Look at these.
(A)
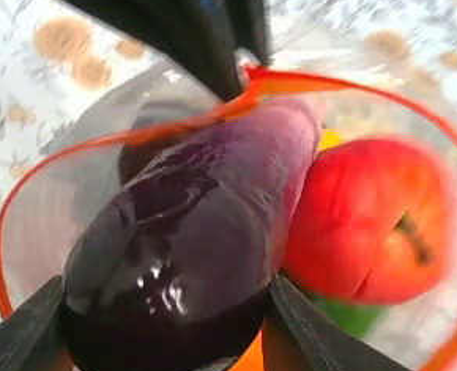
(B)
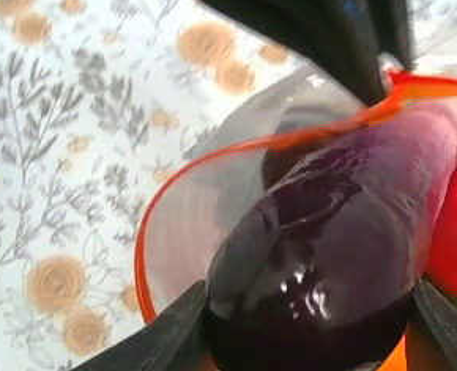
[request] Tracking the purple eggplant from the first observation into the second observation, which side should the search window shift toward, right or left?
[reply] right
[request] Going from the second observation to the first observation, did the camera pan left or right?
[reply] right
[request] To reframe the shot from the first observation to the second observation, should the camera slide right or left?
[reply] left
